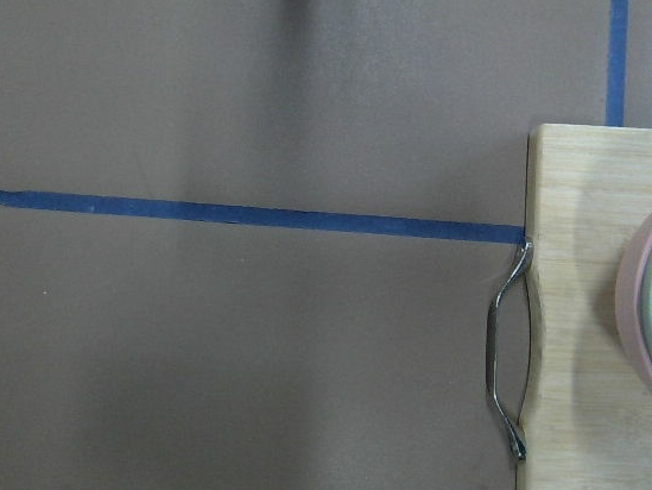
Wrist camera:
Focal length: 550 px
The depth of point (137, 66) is 30.7 cm.
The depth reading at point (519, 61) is 30.8 cm.
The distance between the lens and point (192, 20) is 30.9 cm.
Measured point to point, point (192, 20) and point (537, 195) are 21.3 cm apart.
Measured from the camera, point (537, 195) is 29.2 cm away.
